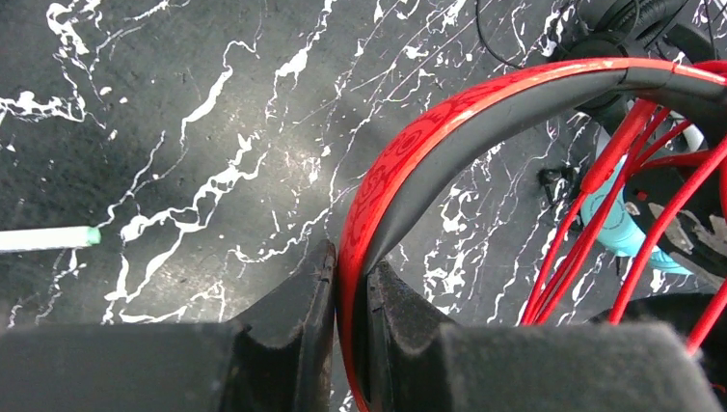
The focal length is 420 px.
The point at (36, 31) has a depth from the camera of 24.7cm.
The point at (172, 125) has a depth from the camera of 28.2cm.
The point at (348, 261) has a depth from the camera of 11.4cm.
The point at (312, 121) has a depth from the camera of 31.9cm.
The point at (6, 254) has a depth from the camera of 25.6cm.
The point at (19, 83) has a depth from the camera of 24.7cm.
